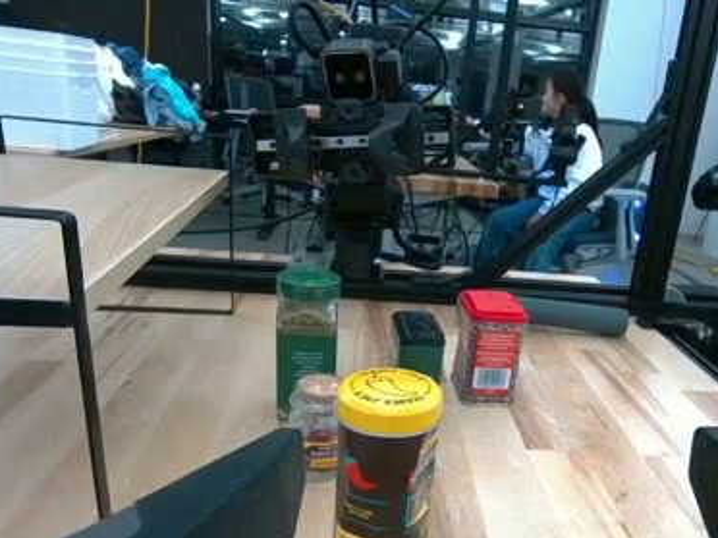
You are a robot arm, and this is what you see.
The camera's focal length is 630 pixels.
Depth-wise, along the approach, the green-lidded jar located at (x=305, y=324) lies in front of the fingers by 0.32 meters.
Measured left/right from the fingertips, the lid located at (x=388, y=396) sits 0.04 meters left.
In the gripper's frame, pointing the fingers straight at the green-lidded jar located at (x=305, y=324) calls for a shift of 0.11 meters left and 0.08 meters down.
